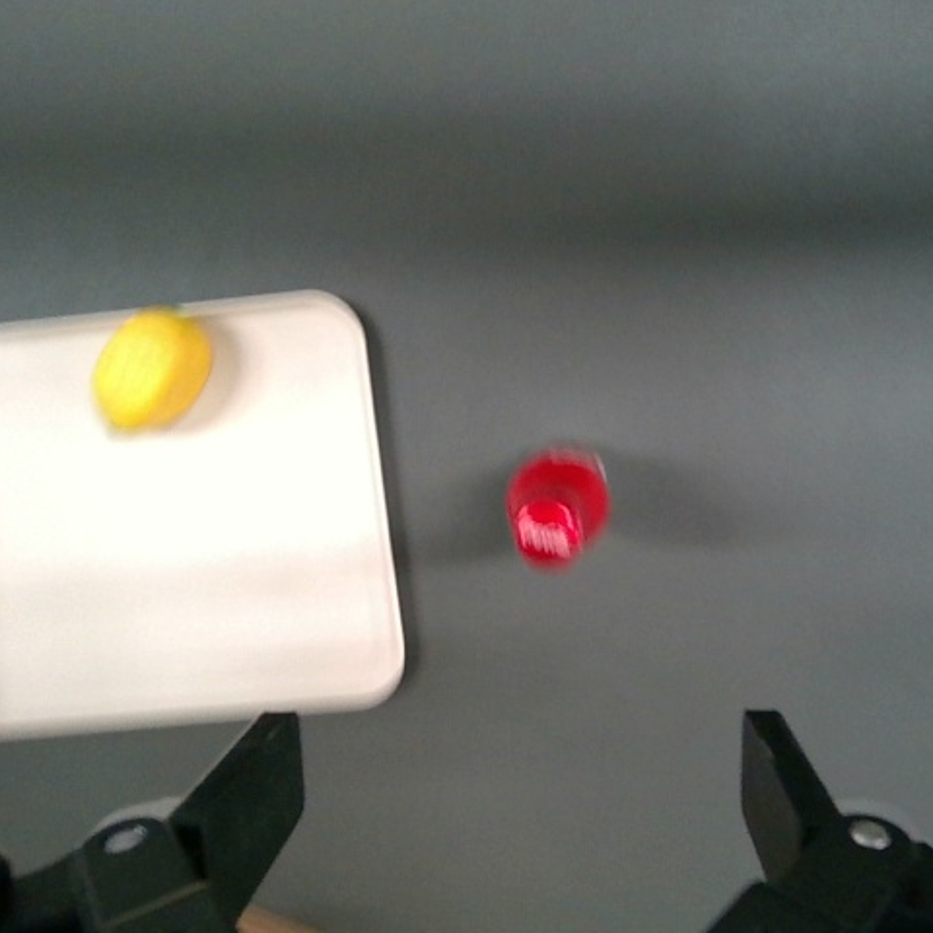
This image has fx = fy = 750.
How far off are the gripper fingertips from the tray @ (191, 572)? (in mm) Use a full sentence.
The tray @ (191, 572) lies roughly 393 mm from the fingertips.
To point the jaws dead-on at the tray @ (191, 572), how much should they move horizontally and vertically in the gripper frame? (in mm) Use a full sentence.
Aligning the claw with the tray @ (191, 572) in the end effector's frame takes 228 mm left and 54 mm down.
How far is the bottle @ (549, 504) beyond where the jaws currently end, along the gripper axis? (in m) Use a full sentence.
Along the gripper's pointing direction, the bottle @ (549, 504) lies ahead of the fingertips by 0.170 m.
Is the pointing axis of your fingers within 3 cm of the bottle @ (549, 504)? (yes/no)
Yes.
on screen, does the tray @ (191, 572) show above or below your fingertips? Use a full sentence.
In the photo, the tray @ (191, 572) is above the fingertips.
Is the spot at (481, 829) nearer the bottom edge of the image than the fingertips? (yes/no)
Yes.
